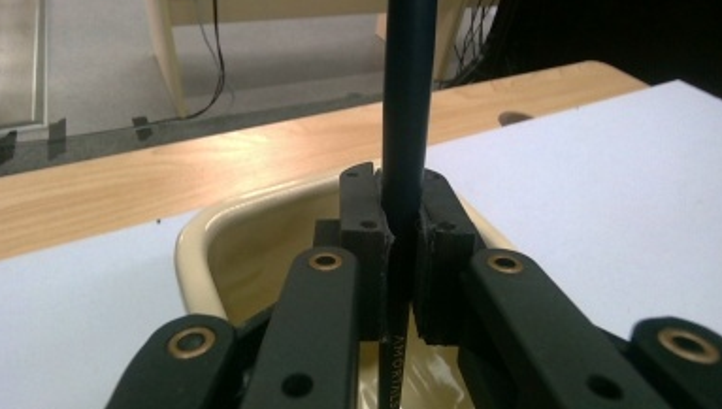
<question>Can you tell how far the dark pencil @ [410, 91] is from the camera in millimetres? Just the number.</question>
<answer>78</answer>
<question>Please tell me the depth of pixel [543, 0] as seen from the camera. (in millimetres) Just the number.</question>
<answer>1248</answer>
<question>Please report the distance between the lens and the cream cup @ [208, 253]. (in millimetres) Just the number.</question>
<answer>103</answer>
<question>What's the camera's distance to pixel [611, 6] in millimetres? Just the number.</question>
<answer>1064</answer>
